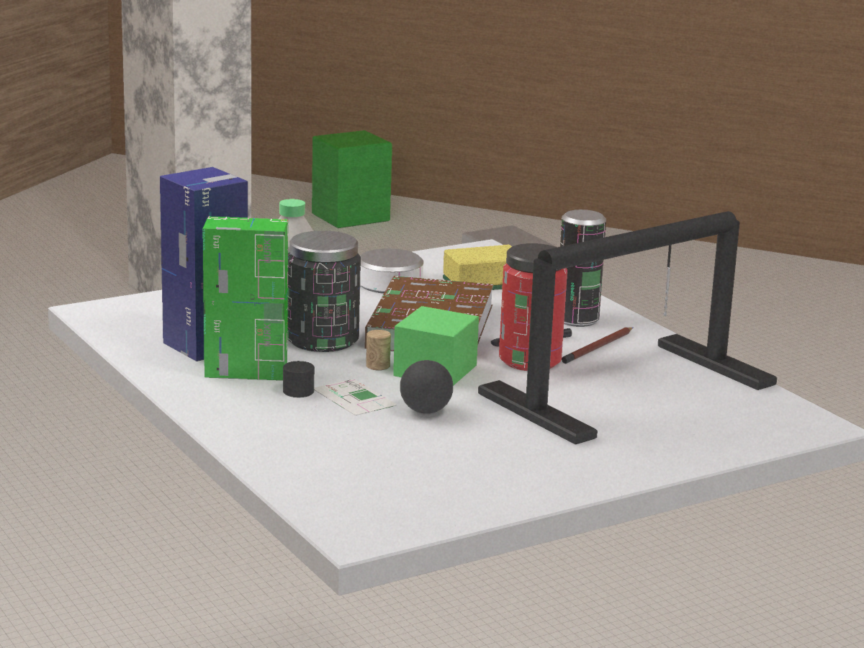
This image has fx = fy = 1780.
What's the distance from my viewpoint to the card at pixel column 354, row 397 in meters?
About 1.92 m.
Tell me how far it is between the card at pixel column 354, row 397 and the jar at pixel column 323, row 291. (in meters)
They're about 0.15 m apart.
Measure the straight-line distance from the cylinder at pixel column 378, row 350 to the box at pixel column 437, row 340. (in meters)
I get 0.08 m.
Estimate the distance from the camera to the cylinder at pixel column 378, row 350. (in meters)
1.99 m or so.
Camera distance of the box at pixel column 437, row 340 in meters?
About 1.95 m from the camera.
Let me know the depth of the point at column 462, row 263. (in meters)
2.24 m from the camera.
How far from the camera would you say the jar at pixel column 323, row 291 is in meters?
It's 2.01 m away.
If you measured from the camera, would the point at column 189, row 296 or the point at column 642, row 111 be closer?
Pretty sure it's the point at column 189, row 296.
